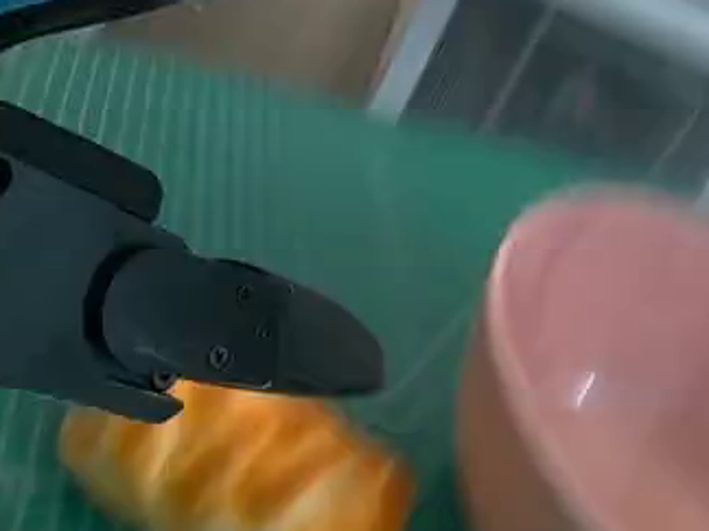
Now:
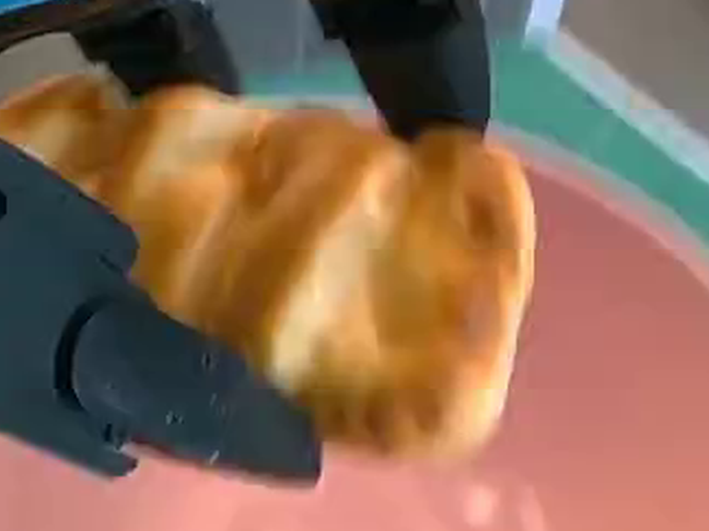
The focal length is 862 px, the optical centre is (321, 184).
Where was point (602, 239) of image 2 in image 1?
out of view
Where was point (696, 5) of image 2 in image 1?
out of view
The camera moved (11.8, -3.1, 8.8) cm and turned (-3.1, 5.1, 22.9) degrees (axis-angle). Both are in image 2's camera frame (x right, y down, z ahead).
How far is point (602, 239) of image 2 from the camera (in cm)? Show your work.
Match in image 1: out of view, so can't triangulate
Depth by eye ≈ 24.5 cm
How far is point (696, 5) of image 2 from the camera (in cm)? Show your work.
Match in image 1: out of view, so can't triangulate
Depth by eye ≈ 228.2 cm
